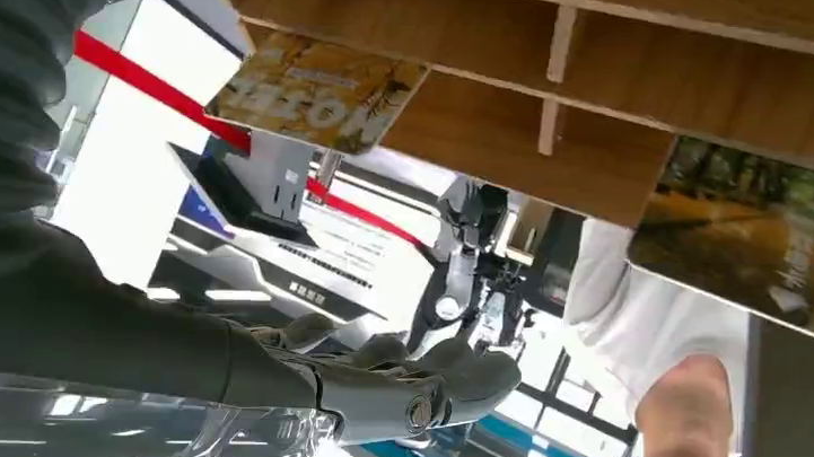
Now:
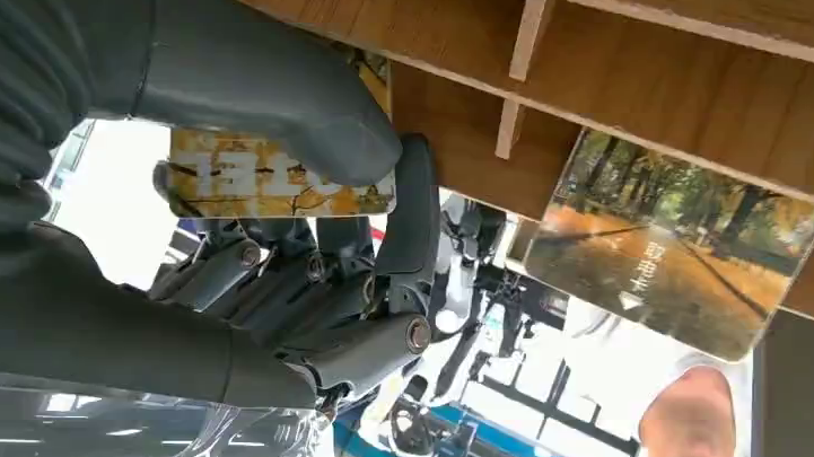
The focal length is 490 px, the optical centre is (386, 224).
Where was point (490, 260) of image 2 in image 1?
[491, 248]
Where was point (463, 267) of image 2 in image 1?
[464, 255]
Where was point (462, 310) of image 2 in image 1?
[462, 298]
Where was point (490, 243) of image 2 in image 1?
[491, 231]
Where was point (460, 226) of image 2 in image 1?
[461, 214]
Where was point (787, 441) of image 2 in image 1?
[778, 409]
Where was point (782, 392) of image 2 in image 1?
[775, 362]
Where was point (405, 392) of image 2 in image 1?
hidden
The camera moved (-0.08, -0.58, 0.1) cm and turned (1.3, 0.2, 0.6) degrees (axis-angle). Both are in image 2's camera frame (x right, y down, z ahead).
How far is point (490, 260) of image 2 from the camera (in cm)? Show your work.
Match in image 1: (491, 248)
Lens distortion: small
Without the rotation = (491, 248) rotated by (-1.3, -0.2, -0.6) degrees = (490, 258)
Disparity in y = 258 − 260 = -2 px, too small to triangulate
Depth by eye ≈ 201.0 cm
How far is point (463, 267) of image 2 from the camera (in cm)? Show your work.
Match in image 1: (464, 255)
Lens distortion: small
Without the rotation = (464, 255) rotated by (-1.3, -0.2, -0.6) degrees = (463, 265)
Disparity in y = 265 − 267 = -2 px, too small to triangulate
Depth by eye ≈ 185.5 cm
